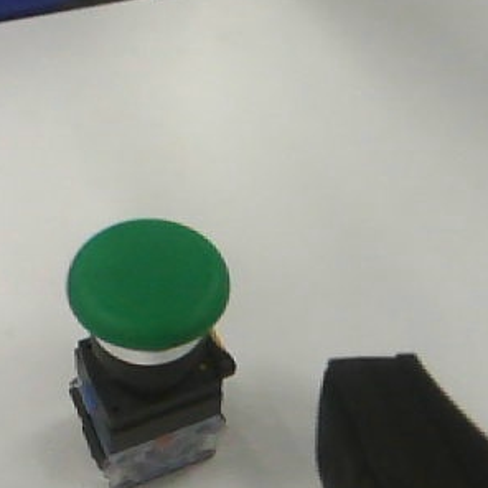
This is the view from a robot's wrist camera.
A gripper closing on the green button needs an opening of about 4 cm.
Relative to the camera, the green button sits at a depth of 19 cm.
